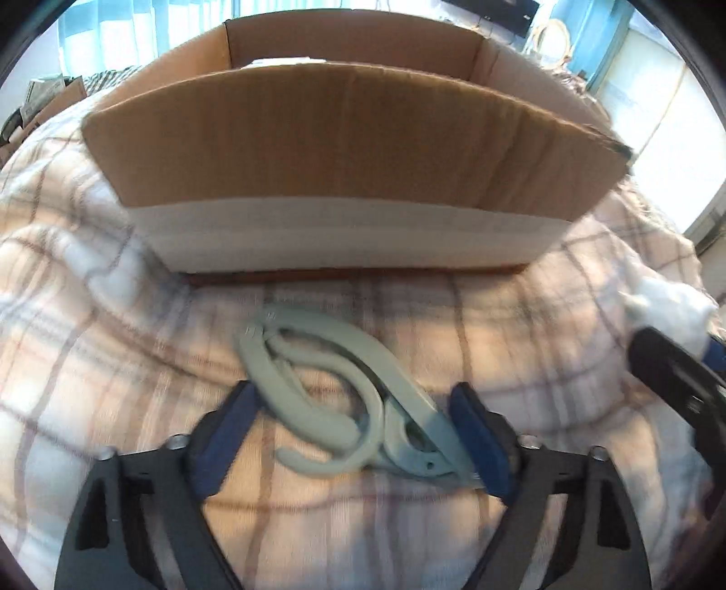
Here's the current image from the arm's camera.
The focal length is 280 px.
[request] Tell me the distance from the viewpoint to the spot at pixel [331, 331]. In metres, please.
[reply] It's roughly 0.123 metres from the lens.
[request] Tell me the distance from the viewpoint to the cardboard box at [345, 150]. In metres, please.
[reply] It's roughly 0.068 metres from the lens.
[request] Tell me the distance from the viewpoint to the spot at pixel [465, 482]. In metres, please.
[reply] It's roughly 0.095 metres from the lens.
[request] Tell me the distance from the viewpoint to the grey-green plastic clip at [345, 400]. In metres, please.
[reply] It's roughly 0.114 metres from the lens.
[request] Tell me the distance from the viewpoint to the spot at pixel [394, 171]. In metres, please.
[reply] It's roughly 0.076 metres from the lens.
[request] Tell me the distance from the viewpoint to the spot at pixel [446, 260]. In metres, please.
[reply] It's roughly 0.127 metres from the lens.
